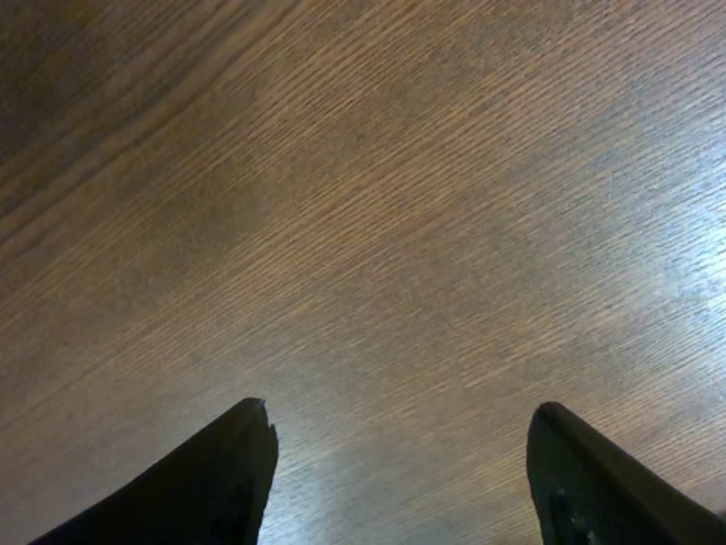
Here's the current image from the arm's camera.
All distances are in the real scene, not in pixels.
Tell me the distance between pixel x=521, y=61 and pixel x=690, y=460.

About 20.9cm.

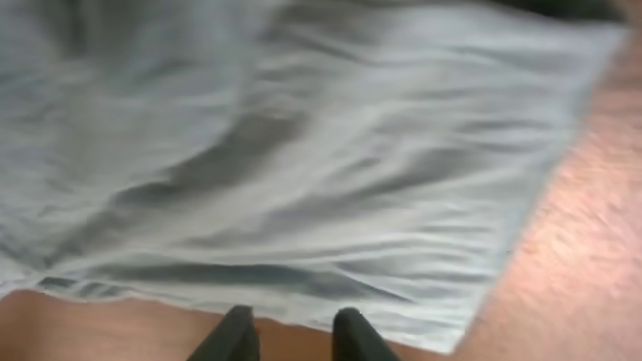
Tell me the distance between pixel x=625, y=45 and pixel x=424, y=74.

About 7.5cm.

